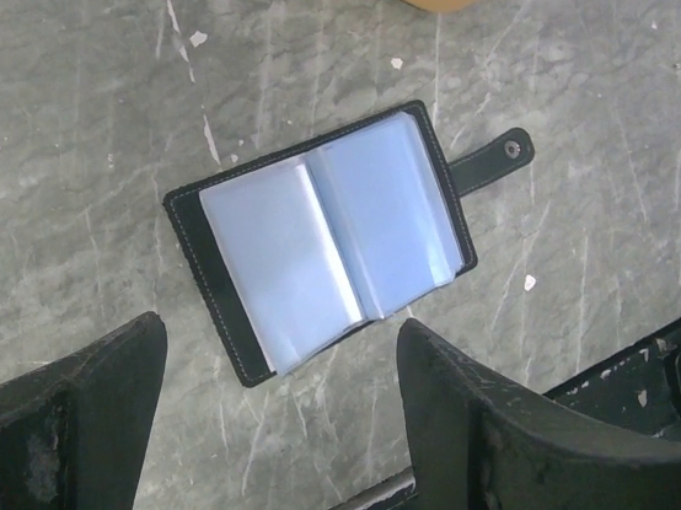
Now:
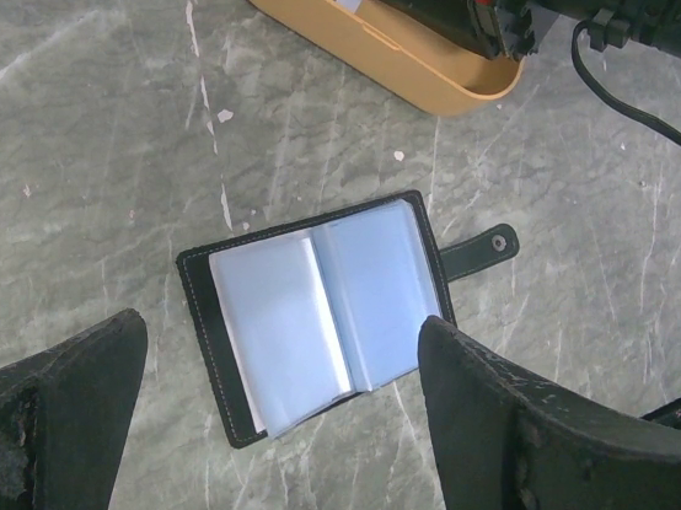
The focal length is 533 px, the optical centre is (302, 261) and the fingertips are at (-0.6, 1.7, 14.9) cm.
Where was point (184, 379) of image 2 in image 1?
[187, 324]
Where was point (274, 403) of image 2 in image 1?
[282, 340]
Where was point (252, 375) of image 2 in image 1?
[256, 314]
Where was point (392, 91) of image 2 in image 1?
out of view
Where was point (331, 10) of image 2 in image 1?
out of view
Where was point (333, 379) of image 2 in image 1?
[342, 309]
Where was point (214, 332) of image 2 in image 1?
[213, 273]
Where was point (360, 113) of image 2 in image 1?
[350, 19]
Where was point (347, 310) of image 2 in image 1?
[351, 237]
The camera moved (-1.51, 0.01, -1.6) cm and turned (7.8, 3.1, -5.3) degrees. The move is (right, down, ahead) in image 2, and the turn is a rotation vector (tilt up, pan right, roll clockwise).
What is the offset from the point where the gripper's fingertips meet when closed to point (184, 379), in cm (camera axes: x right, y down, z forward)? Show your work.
Same point in image 1: (187, 324)
Lens distortion: small
With the camera's turn undone = (187, 324) rotated by (-7.8, -3.1, 5.3) degrees = (144, 388)
Disparity in x = 144 − 184 = -40 px
Pixels from centre = 144 − 302 = -158 px
Depth = (focal length × move right − pixels from centre × move ahead) / disparity = (533 × (-1.51) − (-158) × (-1.6)) / (-40) = (-804.83 − 252.8) / (-40) = -1057.63 / (-40) = 26.4 cm
Right of the camera = (x − centre x) × depth / focal length = (184 − 302) × 26.4 / 533 = -5.8 cm
Down from the camera = (y − centre y) × depth / focal length = (379 − 261) × 26.4 / 533 = 5.8 cm
From the fingertips = (right, down, depth) − fingertips = (-5.8, 5.8, 26.4) − (-0.6, 1.7, 14.9) = (-5.2, 4.1, 11.5) cm
Would closing now pinch that exact spot? no
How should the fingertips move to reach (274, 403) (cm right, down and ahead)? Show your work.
Same point in image 1: (282, 340)
Lens distortion: small
With the camera's turn undone = (282, 340) rotated by (-7.8, -3.1, 5.3) degrees = (241, 413)
Disparity in x = 241 − 274 = -33 px
Pixels from centre = 241 − 302 = -61 px
Depth = (focal length × move right − pixels from centre × move ahead) / disparity = (533 × (-1.51) − (-61) × (-1.6)) / (-33) = (-804.83 − 97.6) / (-33) = -902.43 / (-33) = 27.3 cm
Right of the camera = (x − centre x) × depth / focal length = (274 − 302) × 27.3 / 533 = -1.4 cm
Down from the camera = (y − centre y) × depth / focal length = (403 − 261) × 27.3 / 533 = 7.3 cm
From the fingertips = (right, down, depth) − fingertips = (-1.4, 7.3, 27.3) − (-0.6, 1.7, 14.9) = (-0.8, 5.6, 12.4) cm
Would closing now pinch that exact spot? no
